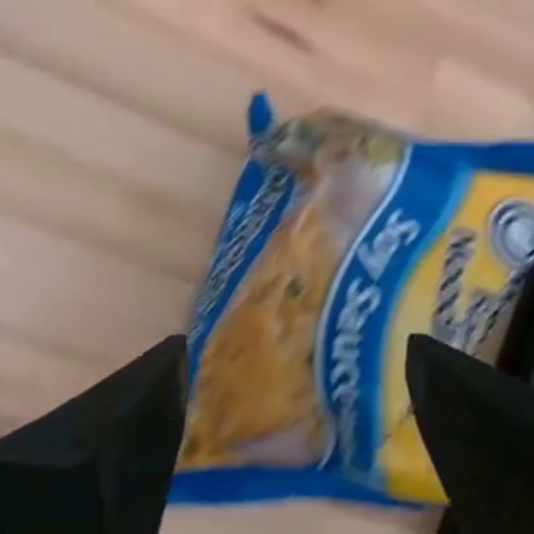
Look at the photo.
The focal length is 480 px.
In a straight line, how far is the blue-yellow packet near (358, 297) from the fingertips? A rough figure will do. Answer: Around 3 centimetres.
